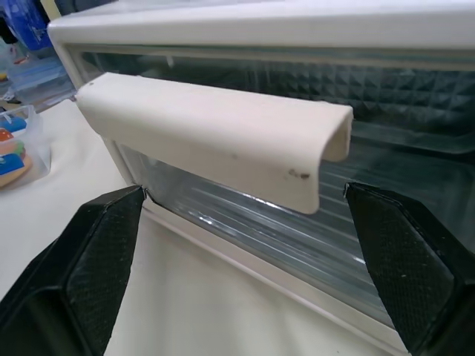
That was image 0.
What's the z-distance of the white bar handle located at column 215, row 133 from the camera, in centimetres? 9.2
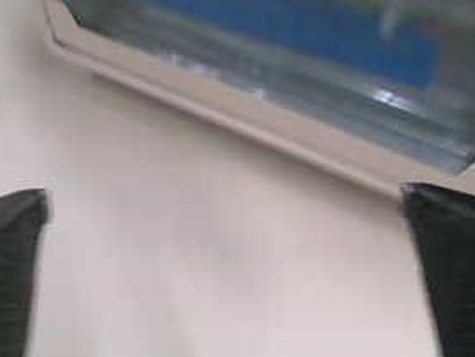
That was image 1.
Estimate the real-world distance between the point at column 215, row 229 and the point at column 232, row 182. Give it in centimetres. 2.8
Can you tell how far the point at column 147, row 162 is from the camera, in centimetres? 33.9
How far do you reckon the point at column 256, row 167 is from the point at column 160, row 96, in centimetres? 6.1
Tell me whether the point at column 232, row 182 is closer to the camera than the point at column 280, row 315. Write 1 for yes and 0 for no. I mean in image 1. 0
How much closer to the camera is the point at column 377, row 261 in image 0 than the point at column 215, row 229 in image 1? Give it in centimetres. 22.1
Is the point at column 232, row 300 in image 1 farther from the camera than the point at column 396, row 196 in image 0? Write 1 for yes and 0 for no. 1
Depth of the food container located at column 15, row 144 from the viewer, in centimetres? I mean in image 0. 39.9
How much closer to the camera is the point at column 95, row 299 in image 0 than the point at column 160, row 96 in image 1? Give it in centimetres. 27.2
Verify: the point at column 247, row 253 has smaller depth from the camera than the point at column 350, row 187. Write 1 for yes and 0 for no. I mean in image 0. 0
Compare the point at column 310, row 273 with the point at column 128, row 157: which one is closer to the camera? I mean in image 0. point at column 310, row 273
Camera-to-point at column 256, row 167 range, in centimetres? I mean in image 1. 32.5
